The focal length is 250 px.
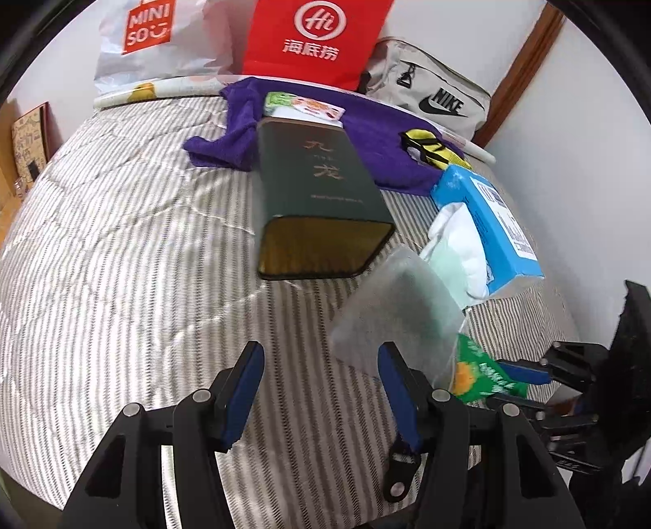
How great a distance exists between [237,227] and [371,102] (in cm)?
34.7

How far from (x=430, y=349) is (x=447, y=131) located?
49.9 cm

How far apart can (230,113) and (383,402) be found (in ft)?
1.028

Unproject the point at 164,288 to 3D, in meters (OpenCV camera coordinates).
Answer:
(-0.106, 0.014, 0.140)

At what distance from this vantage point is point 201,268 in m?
0.157

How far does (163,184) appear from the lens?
18.7 centimetres

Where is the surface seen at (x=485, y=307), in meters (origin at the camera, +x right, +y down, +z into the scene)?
(0.172, 0.043, 0.227)

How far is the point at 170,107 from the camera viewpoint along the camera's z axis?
26.6 centimetres

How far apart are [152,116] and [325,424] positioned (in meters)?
0.408

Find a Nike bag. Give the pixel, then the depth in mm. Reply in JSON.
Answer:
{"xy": [440, 100], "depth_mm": 419}

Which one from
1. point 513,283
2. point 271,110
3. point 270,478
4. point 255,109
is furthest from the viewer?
point 271,110

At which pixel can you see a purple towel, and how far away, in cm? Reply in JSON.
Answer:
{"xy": [366, 134], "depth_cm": 34.3}

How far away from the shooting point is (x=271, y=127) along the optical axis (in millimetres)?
169

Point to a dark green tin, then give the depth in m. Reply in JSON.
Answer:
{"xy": [320, 190], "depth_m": 0.138}

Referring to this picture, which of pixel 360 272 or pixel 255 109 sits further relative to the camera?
pixel 255 109

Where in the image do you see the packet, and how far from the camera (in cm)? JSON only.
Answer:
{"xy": [476, 374], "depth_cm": 13.5}

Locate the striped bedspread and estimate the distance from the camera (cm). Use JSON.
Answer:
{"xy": [120, 243], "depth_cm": 14.4}

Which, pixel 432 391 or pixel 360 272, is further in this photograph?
pixel 360 272

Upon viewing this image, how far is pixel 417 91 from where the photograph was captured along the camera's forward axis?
0.405m

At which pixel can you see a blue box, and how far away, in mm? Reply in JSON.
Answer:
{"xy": [489, 215], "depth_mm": 219}

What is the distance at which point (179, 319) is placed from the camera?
0.439 feet

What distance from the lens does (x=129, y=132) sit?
0.711 feet

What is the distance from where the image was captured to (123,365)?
10.5 centimetres
